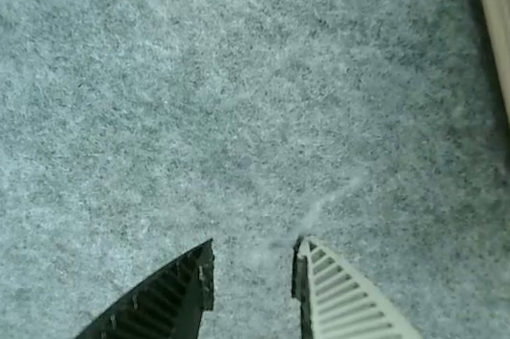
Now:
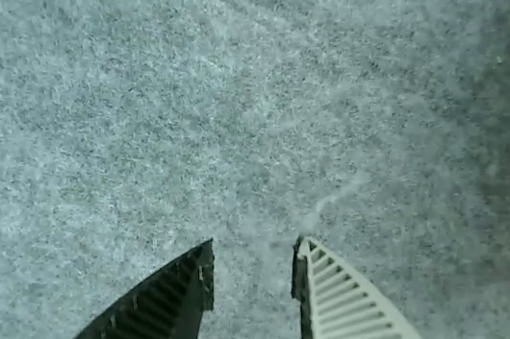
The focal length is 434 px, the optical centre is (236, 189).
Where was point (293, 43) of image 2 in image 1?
[236, 12]
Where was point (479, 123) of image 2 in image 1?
[440, 65]
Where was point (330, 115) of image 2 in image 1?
[283, 80]
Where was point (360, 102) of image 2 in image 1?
[311, 62]
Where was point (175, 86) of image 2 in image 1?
[124, 75]
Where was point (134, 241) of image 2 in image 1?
[108, 235]
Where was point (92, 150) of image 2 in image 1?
[54, 151]
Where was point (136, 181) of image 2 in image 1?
[100, 175]
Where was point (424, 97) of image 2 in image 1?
[378, 47]
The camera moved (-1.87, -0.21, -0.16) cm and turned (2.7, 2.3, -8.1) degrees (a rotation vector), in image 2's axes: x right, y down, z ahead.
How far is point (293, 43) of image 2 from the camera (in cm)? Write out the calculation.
Same point in image 1: (236, 12)
Lens distortion: small
Without the rotation = (236, 12) rotated by (-2.7, -2.3, 8.1) degrees = (242, 36)
Shift in x = 242 - 293 = -51 px
Pixels from centre = 242 - 236 = 6 px
Depth = (focal length × move right - pixels from centre × move ahead) / shift = (434 × (-1.87) - 6 × (-0.16)) / (-51) = (-811.58 - (-0.96)) / (-51) = -810.62 / (-51) = 15.9 cm
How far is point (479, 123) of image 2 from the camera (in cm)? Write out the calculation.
Same point in image 1: (440, 65)
Lens distortion: small
Without the rotation = (440, 65) rotated by (-2.7, -2.3, 8.1) degrees = (431, 117)
Shift in x = 431 - 479 = -48 px
Pixels from centre = 431 - 236 = 195 px
Depth = (focal length × move right - pixels from centre × move ahead) / shift = (434 × (-1.87) - 195 × (-0.16)) / (-48) = (-811.58 - (-31.2)) / (-48) = -780.38 / (-48) = 16.3 cm
